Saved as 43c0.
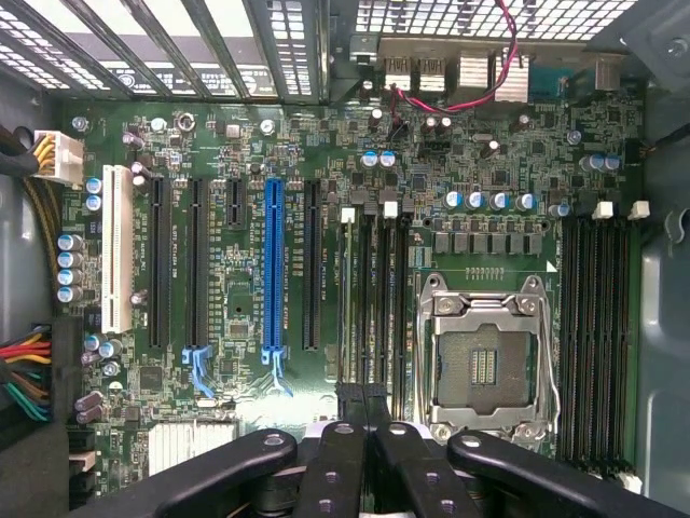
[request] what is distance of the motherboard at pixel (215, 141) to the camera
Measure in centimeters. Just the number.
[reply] 22.9
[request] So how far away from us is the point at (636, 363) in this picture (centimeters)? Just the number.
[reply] 23.9
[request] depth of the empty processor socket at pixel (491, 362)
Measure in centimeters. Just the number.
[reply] 23.4
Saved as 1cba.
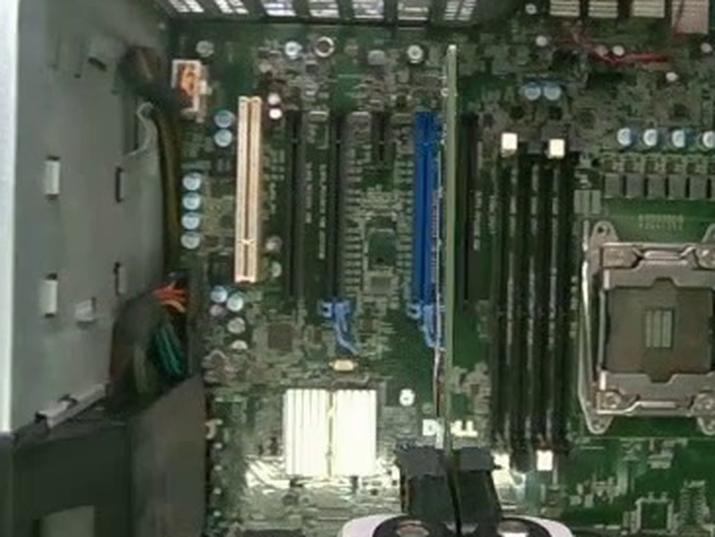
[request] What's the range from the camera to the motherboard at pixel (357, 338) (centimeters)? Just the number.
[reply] 37.5
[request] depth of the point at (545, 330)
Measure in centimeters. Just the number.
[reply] 36.8
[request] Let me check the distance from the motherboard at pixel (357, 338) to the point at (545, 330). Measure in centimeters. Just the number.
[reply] 9.0
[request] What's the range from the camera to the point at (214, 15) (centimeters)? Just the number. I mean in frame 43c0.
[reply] 14.7
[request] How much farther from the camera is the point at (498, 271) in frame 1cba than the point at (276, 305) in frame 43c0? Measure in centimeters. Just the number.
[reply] 14.2
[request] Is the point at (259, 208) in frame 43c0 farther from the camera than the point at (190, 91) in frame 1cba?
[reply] No.
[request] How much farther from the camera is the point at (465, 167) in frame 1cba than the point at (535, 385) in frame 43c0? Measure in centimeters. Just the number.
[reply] 13.3
